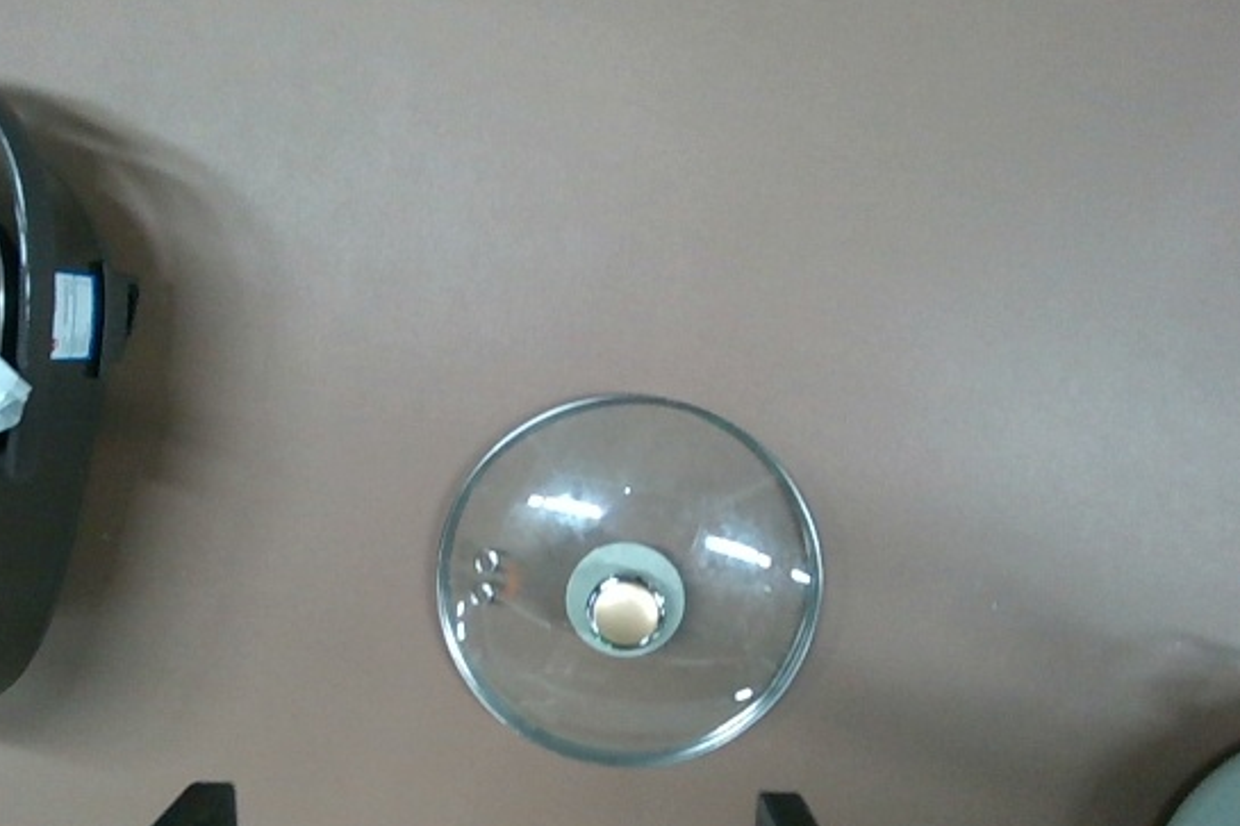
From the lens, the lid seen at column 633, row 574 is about 517 millimetres away.
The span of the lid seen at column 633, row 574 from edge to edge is 241 millimetres.
